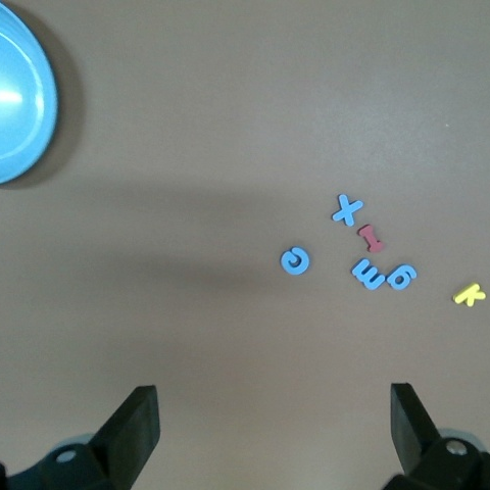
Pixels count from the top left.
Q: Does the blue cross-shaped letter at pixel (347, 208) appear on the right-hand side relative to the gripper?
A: Yes.
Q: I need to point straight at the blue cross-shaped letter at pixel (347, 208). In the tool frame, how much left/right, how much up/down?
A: 67 mm to the right, 69 mm up.
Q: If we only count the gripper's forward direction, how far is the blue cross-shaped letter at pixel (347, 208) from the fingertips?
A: Approx. 300 mm.
